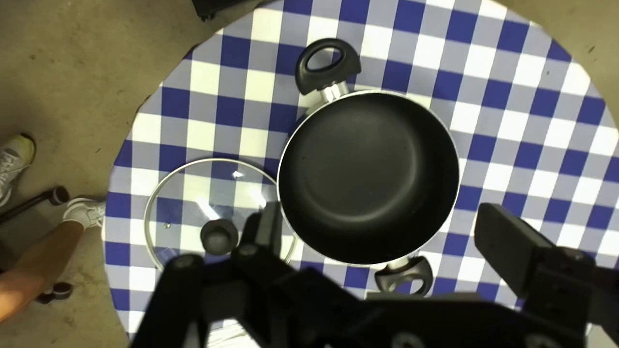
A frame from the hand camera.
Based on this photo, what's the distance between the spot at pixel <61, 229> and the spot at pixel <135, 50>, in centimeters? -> approx. 61.0 centimetres
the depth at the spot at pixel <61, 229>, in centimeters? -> approx. 109.3 centimetres
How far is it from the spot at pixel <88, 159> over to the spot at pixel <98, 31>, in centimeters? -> approx. 43.0 centimetres
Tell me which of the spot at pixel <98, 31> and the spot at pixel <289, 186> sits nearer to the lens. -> the spot at pixel <289, 186>
